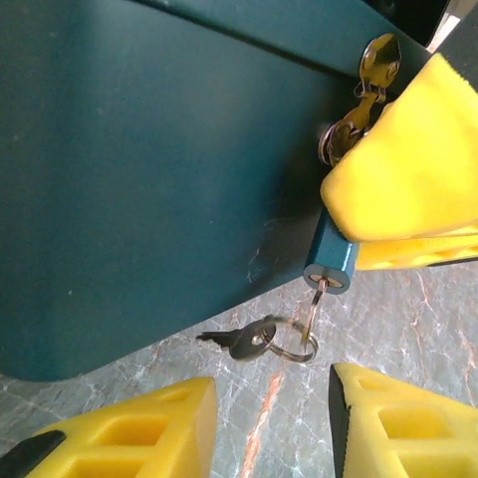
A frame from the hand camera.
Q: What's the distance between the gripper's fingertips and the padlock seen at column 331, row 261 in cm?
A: Approx. 3.5 centimeters
